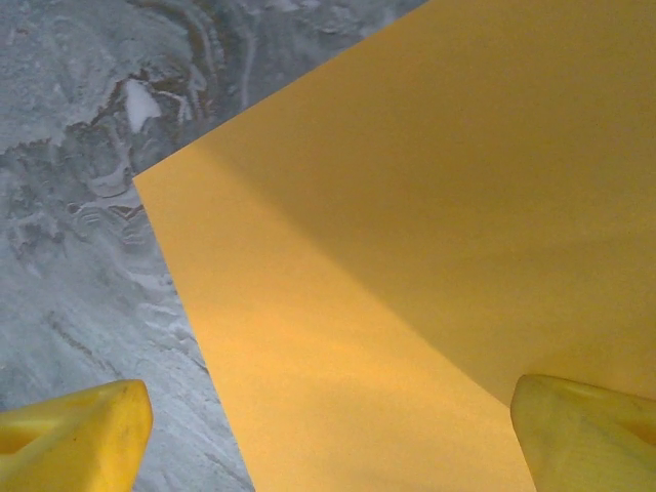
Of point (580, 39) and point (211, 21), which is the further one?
point (211, 21)

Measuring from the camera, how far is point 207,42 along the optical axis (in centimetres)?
11.9

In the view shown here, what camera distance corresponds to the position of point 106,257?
8.02 inches

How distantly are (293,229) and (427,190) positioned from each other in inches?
1.74

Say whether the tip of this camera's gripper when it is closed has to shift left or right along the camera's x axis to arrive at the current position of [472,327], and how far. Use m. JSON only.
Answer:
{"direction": "right", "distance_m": 0.033}

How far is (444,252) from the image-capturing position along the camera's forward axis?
0.09 meters

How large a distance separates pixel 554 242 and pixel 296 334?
0.272 ft

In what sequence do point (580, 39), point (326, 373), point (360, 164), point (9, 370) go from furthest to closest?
1. point (9, 370)
2. point (326, 373)
3. point (360, 164)
4. point (580, 39)

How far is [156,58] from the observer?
13.5 centimetres

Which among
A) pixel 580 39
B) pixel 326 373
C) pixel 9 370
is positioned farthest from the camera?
pixel 9 370

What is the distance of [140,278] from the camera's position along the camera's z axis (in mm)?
188

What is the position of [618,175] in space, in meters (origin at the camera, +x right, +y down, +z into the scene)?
(0.052, -0.013, 0.071)

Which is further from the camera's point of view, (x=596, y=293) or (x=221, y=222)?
(x=221, y=222)

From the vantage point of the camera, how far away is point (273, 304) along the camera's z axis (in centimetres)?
13.6

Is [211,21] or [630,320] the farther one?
[211,21]

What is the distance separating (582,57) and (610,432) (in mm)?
63

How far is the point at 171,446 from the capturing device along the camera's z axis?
227mm

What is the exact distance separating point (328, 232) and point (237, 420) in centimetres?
10.7

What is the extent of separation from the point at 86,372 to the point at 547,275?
0.992 ft

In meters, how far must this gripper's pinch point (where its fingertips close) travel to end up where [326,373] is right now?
0.04

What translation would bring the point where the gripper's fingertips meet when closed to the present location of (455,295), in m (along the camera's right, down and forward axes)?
(0.029, -0.024, 0.003)

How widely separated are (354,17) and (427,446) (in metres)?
0.11

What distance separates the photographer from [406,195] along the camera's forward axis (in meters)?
0.10

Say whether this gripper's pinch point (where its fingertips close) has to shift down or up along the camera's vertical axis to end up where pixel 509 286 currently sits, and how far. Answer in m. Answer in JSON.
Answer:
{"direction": "up", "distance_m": 0.027}

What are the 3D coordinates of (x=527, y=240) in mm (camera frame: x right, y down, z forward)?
(41, -1, 83)

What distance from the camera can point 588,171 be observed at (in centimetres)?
7.3

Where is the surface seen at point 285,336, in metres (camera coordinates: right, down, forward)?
(-0.015, 0.031, 0.137)
